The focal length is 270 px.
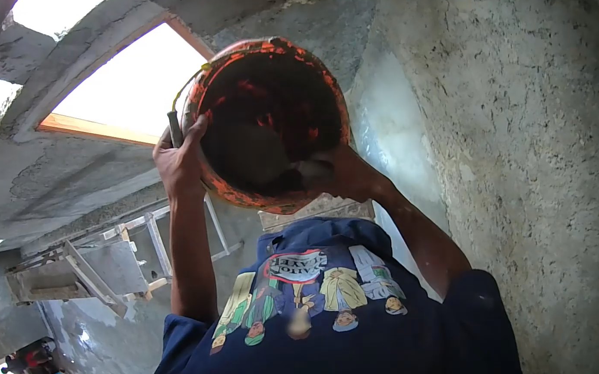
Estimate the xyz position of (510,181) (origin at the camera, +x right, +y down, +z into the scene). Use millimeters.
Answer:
(514, -7, 494)

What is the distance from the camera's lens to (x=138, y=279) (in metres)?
1.195

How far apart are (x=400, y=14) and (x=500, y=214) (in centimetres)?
69.8

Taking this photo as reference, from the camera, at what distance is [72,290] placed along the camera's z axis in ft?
3.760

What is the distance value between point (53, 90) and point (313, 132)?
2.743 feet

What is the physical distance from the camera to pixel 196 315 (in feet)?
1.173

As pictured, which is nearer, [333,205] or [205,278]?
[205,278]

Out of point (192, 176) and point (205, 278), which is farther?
point (205, 278)

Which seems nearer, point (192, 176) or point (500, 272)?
point (192, 176)

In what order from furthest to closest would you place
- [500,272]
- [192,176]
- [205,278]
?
[500,272], [205,278], [192,176]

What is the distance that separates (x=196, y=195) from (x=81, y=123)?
102.2cm

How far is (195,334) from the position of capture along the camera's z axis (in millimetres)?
308

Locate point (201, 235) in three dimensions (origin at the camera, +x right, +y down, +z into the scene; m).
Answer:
(-0.139, 0.071, 0.359)

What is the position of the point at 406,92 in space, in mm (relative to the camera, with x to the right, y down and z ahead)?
(449, -379, 981)

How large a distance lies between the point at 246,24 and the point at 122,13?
40.9 centimetres

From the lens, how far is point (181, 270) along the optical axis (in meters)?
0.351

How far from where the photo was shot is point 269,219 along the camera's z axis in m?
0.831

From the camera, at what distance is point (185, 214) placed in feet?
1.086

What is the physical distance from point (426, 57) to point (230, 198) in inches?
29.22

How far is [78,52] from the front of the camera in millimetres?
478

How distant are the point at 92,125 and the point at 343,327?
131.7 centimetres

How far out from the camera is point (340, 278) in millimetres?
315

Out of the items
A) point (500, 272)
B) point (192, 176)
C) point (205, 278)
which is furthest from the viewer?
point (500, 272)
